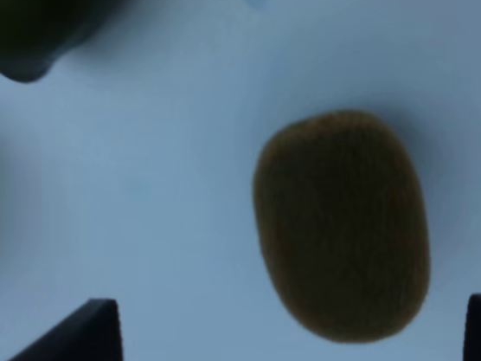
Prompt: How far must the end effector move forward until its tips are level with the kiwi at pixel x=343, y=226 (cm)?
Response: approx. 4.8 centimeters

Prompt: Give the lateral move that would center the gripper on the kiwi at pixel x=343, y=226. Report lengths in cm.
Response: right by 1.9 centimeters

